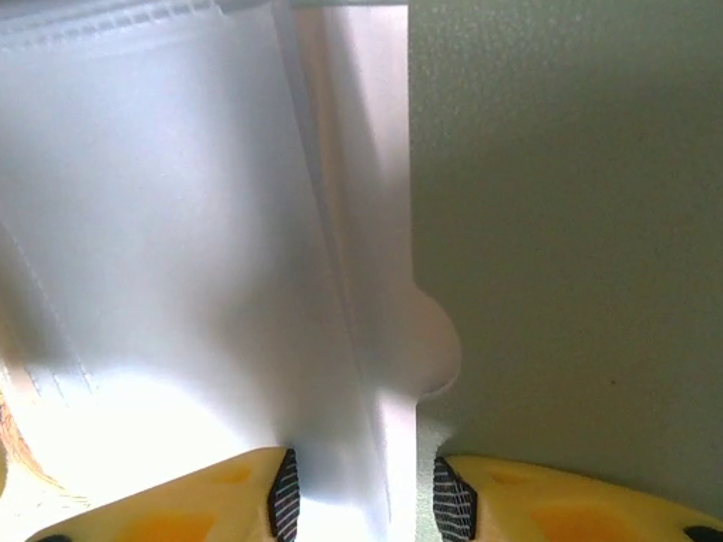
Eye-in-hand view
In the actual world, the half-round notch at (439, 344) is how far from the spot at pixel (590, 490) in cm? Roughly 3 centimeters in a straight line.
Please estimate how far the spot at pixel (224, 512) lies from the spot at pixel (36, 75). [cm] Around 7 centimeters.
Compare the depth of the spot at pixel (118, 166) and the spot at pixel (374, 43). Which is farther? The spot at pixel (118, 166) is more distant.
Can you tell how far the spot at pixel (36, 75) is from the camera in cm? Its depth is about 9 centimeters.
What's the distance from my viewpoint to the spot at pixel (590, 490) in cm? 7 centimeters or so.
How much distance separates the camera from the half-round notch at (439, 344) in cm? 8 centimeters or so.
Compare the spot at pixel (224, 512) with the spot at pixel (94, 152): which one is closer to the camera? The spot at pixel (224, 512) is nearer the lens.
